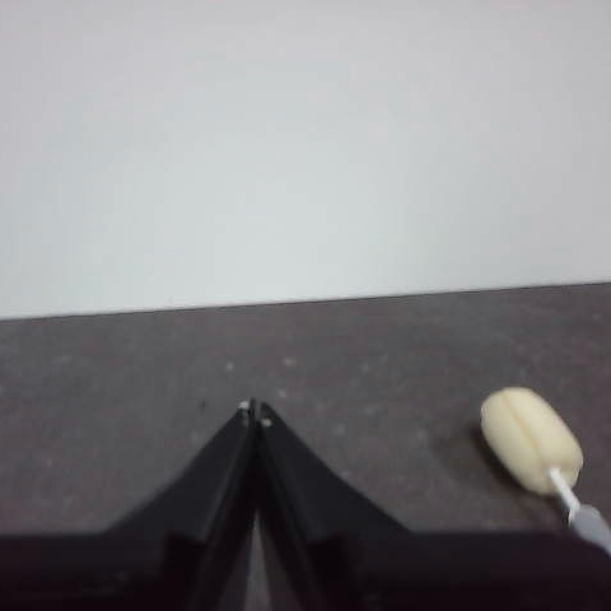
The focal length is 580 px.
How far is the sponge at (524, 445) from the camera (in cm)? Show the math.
Real span: about 5.0 cm
Opposite edges: (503, 461), (561, 418)
Span in the image = sqrt((561 - 503)^2 + (461 - 418)^2) = 72 px
Depth = focal length * real span / span in the image = 580 * 5.0 / 72 = 40.3 cm
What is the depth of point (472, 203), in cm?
75.5
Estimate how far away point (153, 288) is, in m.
0.76
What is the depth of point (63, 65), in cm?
66.0
